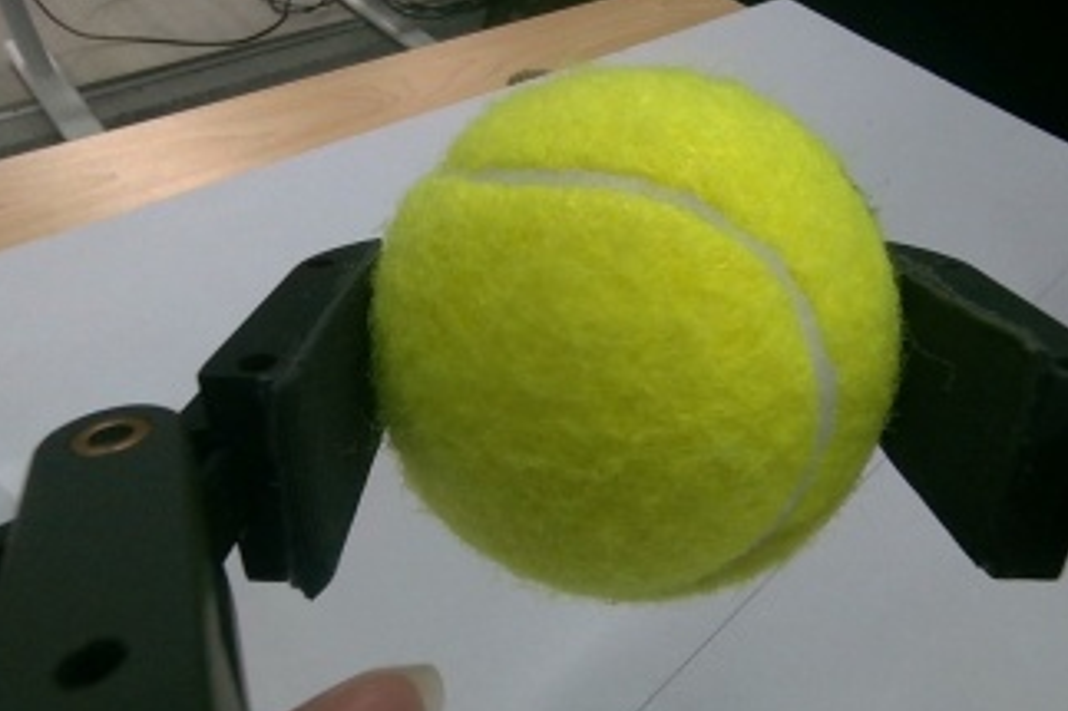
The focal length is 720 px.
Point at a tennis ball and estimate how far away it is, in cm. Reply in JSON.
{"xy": [639, 309], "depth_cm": 7.7}
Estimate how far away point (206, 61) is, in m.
1.706
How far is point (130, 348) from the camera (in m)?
0.274
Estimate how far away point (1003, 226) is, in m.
0.412
